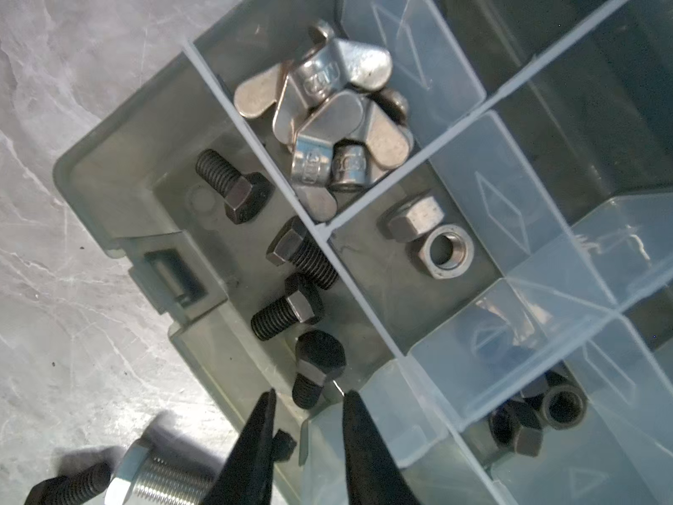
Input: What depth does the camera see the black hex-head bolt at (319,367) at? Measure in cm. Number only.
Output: 12.4
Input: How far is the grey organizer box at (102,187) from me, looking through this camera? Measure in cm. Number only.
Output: 10.4
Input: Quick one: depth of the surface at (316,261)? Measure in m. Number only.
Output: 0.130
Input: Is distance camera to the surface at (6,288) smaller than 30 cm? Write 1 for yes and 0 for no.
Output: 1
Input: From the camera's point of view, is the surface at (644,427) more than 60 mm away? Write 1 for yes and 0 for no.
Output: 1
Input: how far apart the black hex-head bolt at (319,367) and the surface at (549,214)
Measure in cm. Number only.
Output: 9.9
